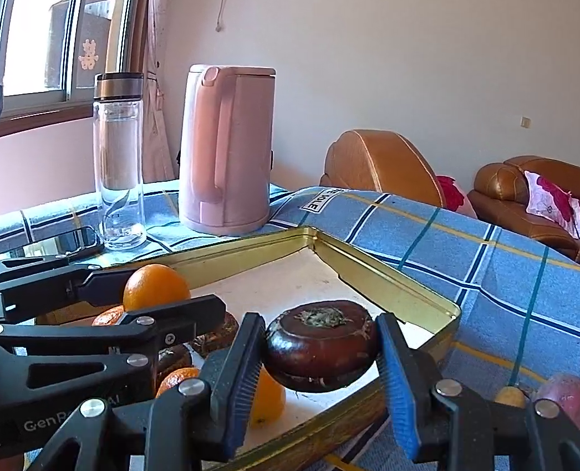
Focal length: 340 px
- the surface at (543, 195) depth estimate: 1.8 metres
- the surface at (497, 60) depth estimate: 2.0 metres
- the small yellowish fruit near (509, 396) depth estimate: 0.2 metres
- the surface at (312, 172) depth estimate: 2.5 metres
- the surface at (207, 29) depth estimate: 2.2 metres
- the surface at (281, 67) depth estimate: 2.3 metres
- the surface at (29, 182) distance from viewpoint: 1.1 metres
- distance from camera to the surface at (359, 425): 0.2 metres
